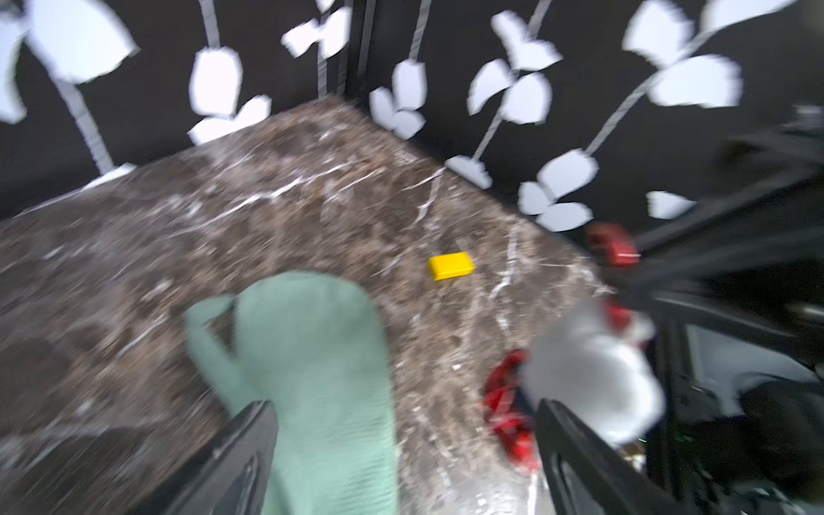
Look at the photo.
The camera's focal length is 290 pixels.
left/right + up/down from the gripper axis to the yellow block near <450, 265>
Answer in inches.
2.5 inches to the right; 4.5 inches down

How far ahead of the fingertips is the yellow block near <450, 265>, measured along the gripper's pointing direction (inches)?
around 11.4 inches

